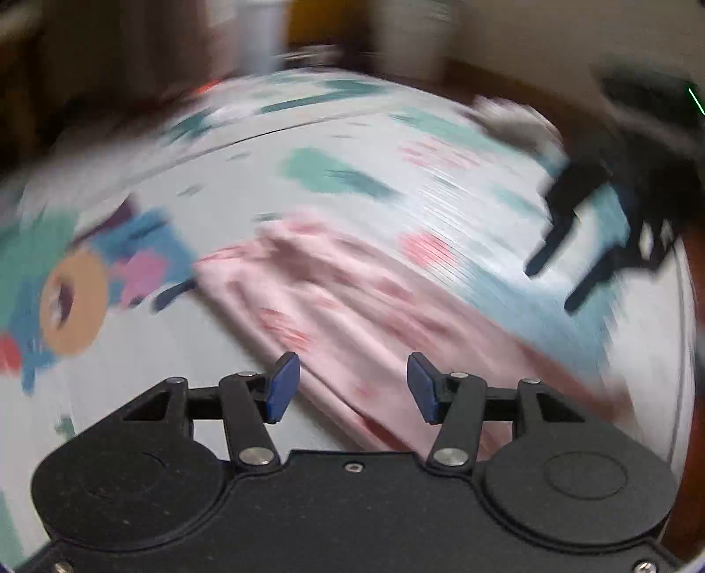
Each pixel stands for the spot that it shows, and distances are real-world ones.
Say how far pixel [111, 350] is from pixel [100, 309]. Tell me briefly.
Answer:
It's about 0.055 m.
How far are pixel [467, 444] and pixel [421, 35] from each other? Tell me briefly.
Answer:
Just about 1.517 m.
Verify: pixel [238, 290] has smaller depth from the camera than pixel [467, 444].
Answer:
no
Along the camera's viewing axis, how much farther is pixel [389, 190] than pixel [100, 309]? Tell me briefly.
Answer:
Pixel [389, 190] is farther by 0.171 m.
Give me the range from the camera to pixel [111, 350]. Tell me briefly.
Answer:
Close to 0.208 m.
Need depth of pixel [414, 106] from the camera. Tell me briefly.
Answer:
I'd estimate 0.753 m.
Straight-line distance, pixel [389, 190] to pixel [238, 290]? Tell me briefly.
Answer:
Roughly 0.237 m in a straight line.
